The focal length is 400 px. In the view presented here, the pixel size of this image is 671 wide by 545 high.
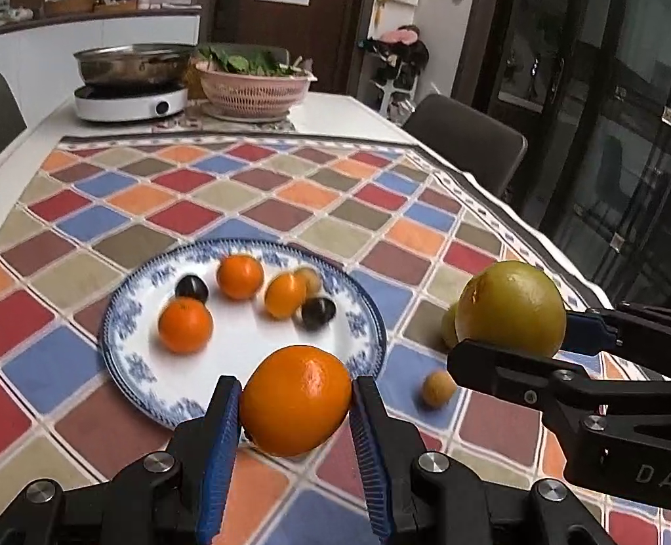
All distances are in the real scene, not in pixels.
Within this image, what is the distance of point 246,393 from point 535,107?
2565mm

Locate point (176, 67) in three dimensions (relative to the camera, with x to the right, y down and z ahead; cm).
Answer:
(-30.0, -40.5, 67.2)

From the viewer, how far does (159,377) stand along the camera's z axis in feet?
0.807

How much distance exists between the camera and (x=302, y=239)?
43.7 cm

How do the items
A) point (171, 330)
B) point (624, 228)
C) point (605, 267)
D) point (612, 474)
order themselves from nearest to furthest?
point (612, 474) → point (171, 330) → point (624, 228) → point (605, 267)

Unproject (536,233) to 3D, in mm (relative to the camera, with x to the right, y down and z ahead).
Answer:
(329, -65, 600)

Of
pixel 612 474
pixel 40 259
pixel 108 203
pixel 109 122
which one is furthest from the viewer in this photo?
pixel 109 122

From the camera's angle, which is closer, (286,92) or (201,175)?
(201,175)

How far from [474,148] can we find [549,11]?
1969 millimetres

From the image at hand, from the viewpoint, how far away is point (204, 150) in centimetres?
61.5

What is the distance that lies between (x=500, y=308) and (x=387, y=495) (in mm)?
94

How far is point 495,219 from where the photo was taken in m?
0.609

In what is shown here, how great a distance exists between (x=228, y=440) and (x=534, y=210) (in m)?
1.820

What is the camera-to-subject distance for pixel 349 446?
0.244 metres

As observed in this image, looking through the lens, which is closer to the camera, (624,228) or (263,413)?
(263,413)

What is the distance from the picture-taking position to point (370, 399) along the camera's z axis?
10.3cm

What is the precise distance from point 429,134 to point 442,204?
40.6 cm

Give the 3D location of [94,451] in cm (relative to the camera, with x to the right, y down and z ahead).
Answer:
(-14.5, 10.9, 19.6)

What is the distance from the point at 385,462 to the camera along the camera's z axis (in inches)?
3.08

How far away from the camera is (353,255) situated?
43.1 centimetres

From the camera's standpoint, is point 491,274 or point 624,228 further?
point 624,228

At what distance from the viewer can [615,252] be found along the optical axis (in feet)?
3.998

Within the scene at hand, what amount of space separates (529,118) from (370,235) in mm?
2113
